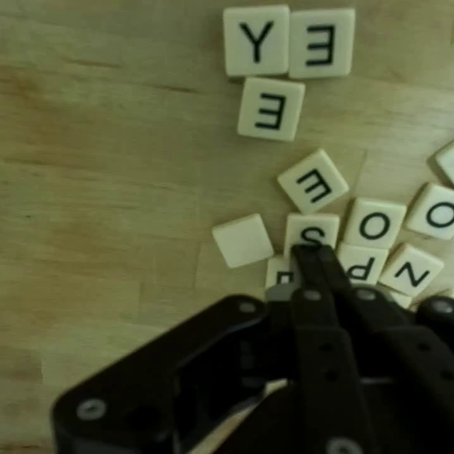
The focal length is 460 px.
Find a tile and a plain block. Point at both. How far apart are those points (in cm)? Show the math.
Tile: pixel (271, 96), depth ≈ 14.3 cm
Plain block: pixel (240, 235), depth ≈ 17.1 cm
Offset across the image ≈ 4.4 cm
Depth offset = 17.1 - 14.3 = 2.8 cm
Distance = sqrt(offset across the image^2 + depth offset^2) = sqrt(4.4^2 + 2.8^2) = 5.2 cm
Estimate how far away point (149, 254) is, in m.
0.180
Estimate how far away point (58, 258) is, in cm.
18.1
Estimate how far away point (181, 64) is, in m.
0.142
